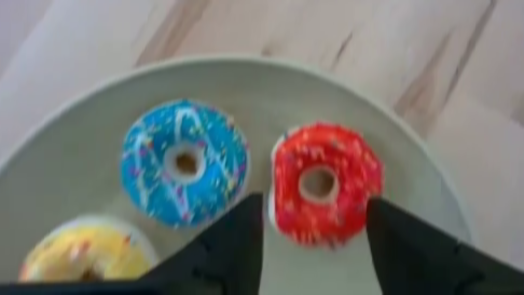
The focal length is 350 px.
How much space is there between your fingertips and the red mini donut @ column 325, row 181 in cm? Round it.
roughly 4cm

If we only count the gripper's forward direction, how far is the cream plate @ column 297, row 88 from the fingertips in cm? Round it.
roughly 5cm

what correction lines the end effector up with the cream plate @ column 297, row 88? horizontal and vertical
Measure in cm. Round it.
left 1cm, up 3cm

